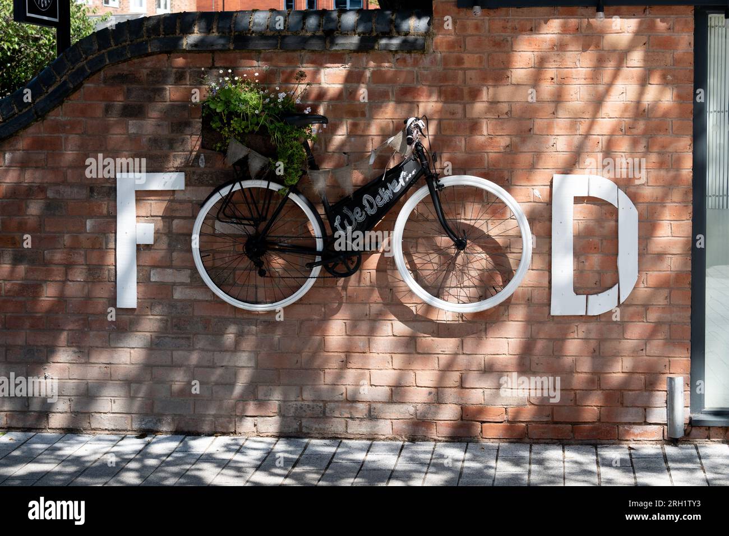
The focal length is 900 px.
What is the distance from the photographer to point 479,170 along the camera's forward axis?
20.1 ft

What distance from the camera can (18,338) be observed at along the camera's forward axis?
6.52 metres

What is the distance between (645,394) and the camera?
20.1 ft

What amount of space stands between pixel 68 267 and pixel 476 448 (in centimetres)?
313

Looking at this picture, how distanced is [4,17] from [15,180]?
13.5 m

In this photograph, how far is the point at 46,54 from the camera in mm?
18500

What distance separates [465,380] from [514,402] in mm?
367

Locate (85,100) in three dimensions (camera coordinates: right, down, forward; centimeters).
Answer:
(-196, -118, 636)

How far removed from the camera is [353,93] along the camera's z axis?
617 cm

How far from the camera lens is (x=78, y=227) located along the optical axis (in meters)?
6.41

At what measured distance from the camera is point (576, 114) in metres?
6.04

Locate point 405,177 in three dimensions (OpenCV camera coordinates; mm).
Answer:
(274, -601, 6008)

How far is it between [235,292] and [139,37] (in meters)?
1.88

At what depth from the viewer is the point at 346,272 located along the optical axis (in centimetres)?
618

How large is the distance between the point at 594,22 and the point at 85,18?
695 inches

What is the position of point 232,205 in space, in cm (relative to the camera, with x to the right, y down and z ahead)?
(-91, -43, 625)

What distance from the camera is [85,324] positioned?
21.2ft

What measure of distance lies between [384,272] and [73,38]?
55.8 ft
